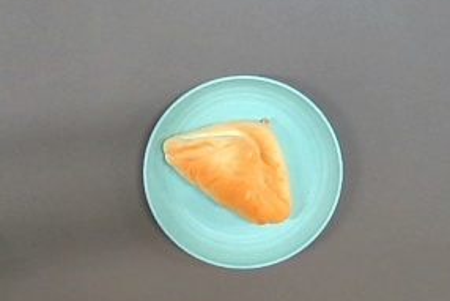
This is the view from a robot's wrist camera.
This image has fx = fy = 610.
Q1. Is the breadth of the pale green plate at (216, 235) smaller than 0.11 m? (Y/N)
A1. N

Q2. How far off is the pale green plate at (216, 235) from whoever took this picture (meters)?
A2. 0.631 m

